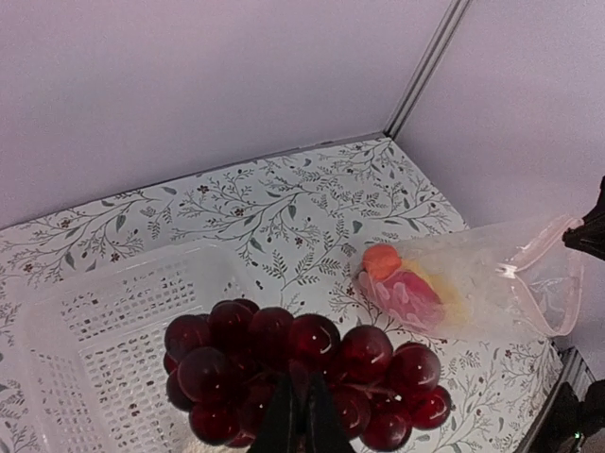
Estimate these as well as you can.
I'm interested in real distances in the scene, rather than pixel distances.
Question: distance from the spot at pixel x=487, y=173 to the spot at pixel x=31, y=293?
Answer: 879 mm

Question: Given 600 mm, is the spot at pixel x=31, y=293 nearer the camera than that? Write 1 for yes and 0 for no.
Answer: 1

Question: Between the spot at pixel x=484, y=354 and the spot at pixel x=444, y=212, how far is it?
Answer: 318 mm

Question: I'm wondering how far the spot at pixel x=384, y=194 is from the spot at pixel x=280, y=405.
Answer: 601 mm

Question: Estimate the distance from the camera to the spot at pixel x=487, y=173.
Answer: 641 mm

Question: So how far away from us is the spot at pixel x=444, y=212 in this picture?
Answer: 662 mm

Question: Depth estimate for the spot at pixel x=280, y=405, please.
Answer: 72 mm

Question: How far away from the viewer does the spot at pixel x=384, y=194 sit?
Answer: 637 mm

